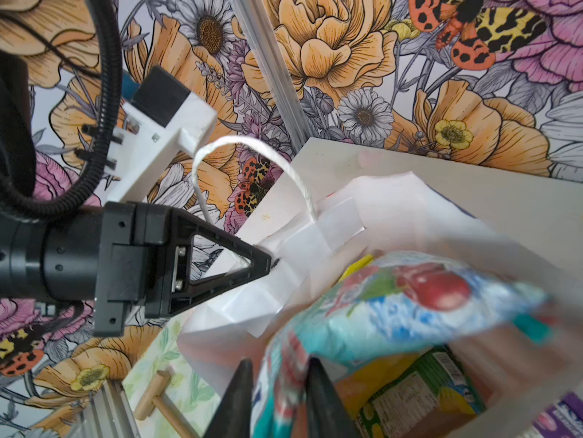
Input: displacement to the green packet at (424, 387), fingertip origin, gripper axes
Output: The hand-frame displacement from the fingertips to the green packet at (424, 387) is 6.1 in right, 6.5 in down and 3.9 in forward.
